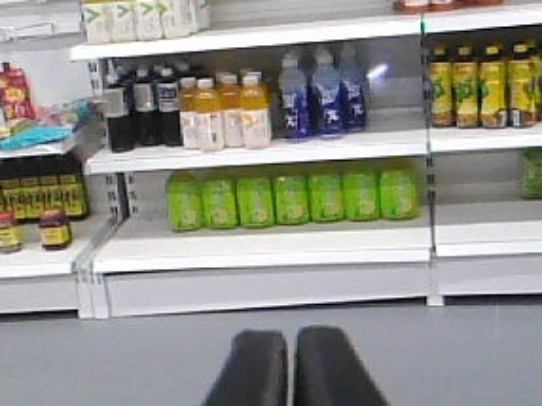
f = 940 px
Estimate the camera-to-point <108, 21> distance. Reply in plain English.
Depth: 2.29 m.
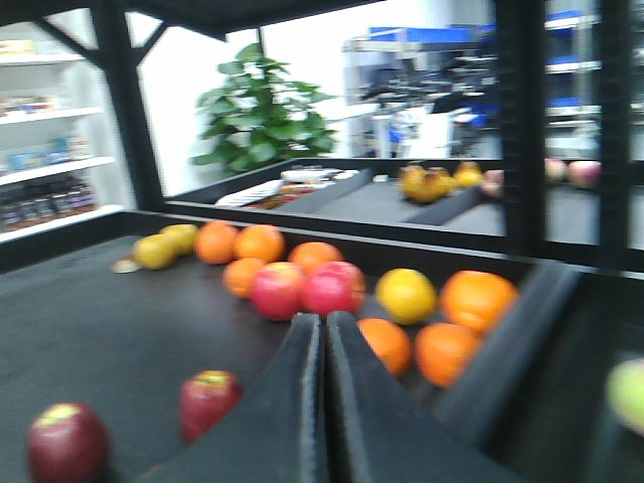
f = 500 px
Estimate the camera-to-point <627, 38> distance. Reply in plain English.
Depth: 0.63 m.
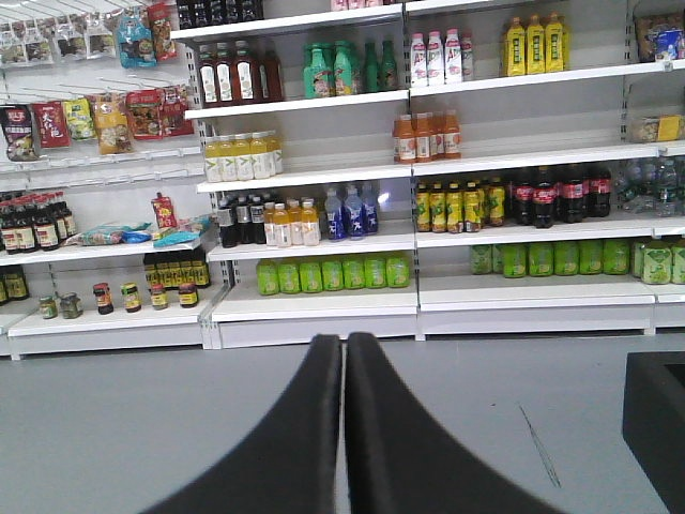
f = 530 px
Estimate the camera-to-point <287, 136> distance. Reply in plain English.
Depth: 2.34 m.
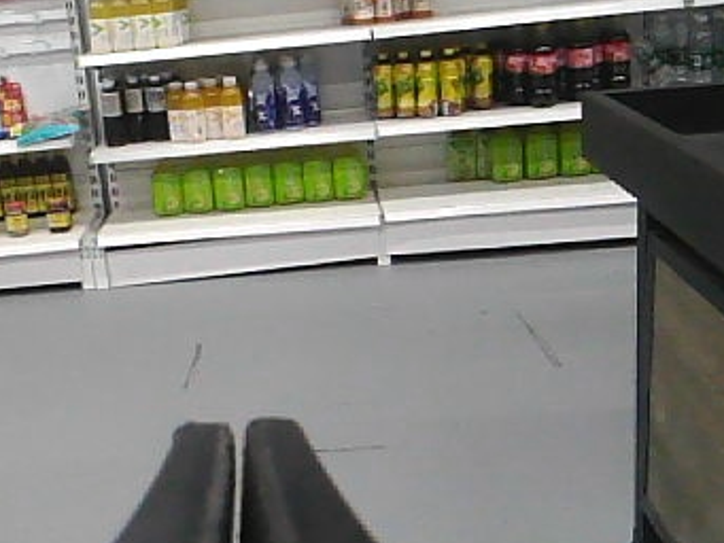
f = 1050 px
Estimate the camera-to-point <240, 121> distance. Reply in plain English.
Depth: 3.11 m.
